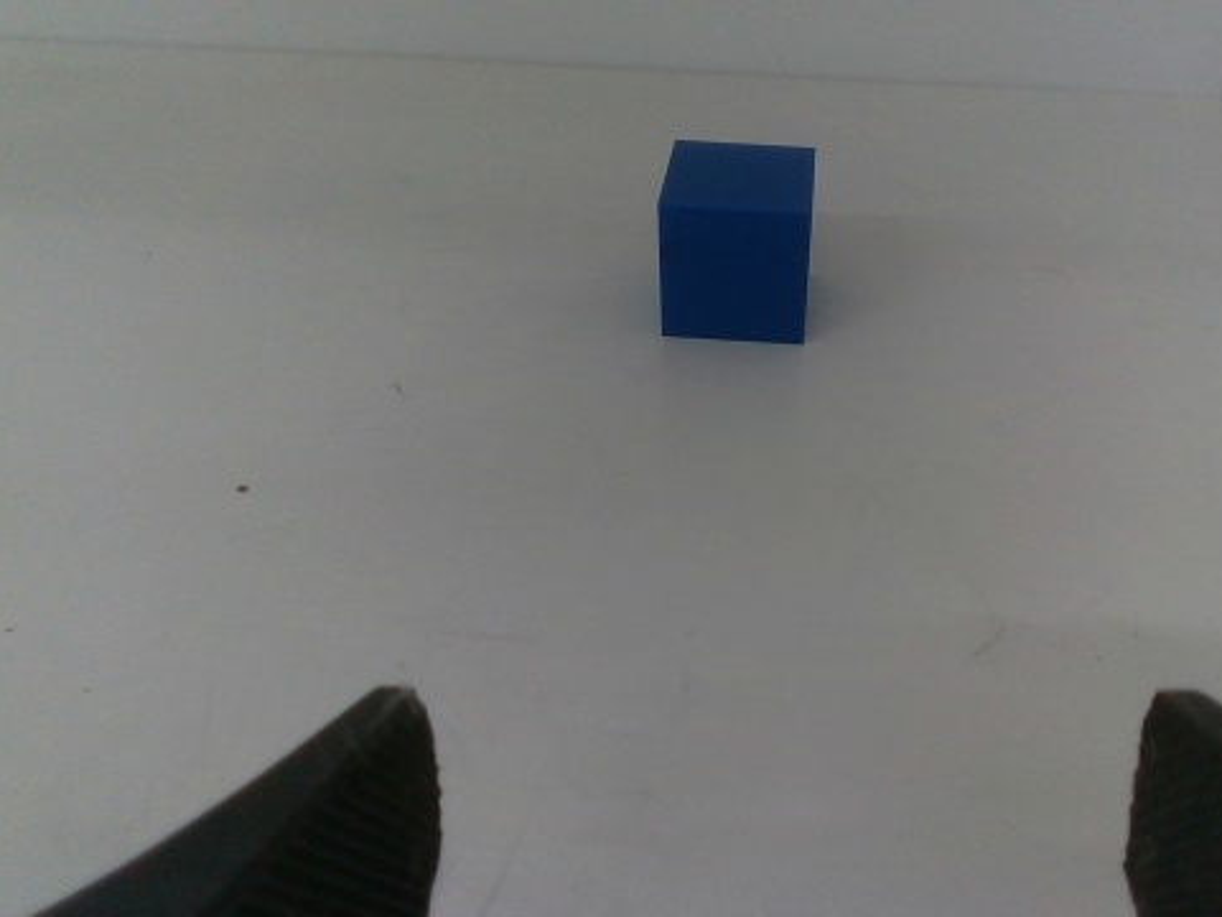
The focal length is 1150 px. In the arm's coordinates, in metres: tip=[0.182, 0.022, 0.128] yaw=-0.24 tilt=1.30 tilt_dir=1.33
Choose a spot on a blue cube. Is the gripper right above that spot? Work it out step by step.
Blue cube: pixel (737, 243)
Where the gripper would land: below the image
Gap right in the image ≈ -0.005 m
Gap up in the image ≈ 0.276 m
Image right, in the arm's axes = (cos(yaw), sin(yaw)) = (cos(-0.24), sin(-0.24)) = (0.971, -0.238)
Image up, in the arm's axes = (-sin(yaw), cos(yaw)) = (0.238, 0.971)
Move = gap right · image right + gap up · image up = -0.005 · (0.971, -0.238) + 0.276 · (0.238, 0.971) = (0.061, 0.269) m
Target = tip + move = (0.182, 0.022) + (0.061, 0.269) = (0.243, 0.291) m
Length of the move = √(0.061² + 0.269²) = 0.276 m
Lined up (within 0.02 m)? 0.276 ≥ 0.02, so no
